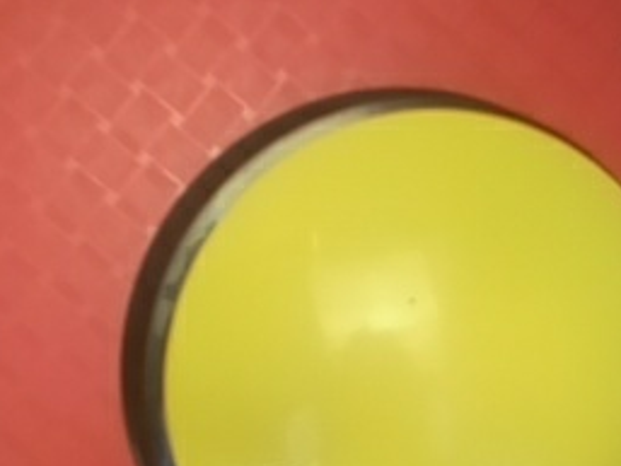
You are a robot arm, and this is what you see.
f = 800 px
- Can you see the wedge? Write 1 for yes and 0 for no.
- 0
- the depth at the surface at (276, 375)? A rough figure will do.
- 10 centimeters.
- Can you see the yellow button? Write 1 for yes and 0 for no.
- 1
